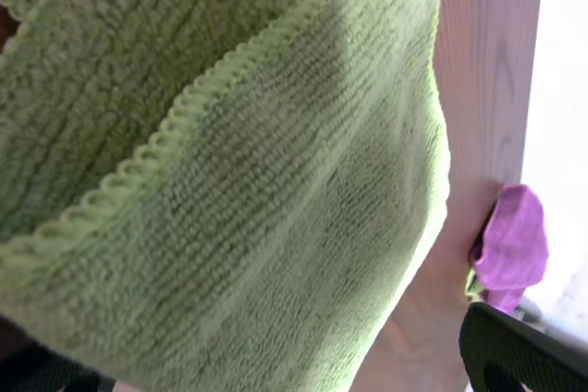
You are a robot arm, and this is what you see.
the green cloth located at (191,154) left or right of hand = Left.
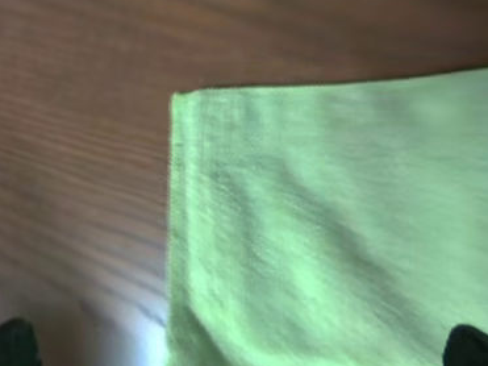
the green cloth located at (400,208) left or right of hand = Right.
